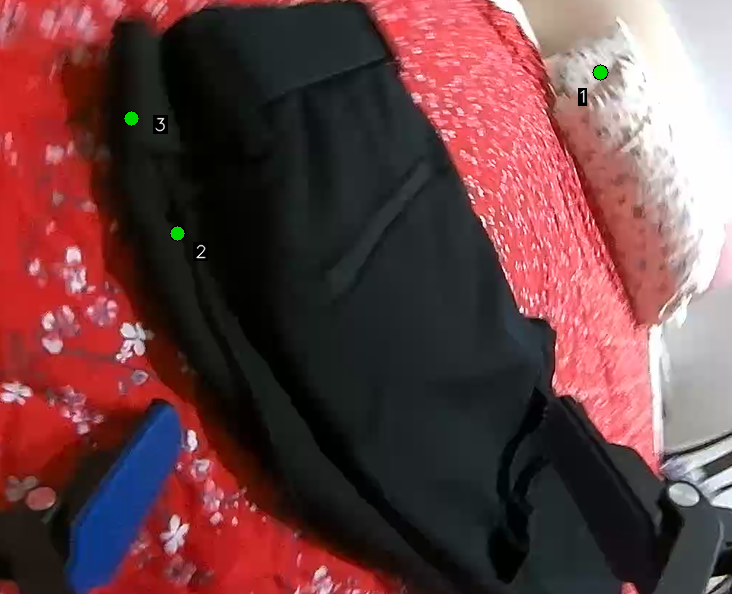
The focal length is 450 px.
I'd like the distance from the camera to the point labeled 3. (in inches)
4.3
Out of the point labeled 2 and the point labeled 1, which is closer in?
point labeled 2
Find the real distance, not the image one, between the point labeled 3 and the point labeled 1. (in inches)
59.1
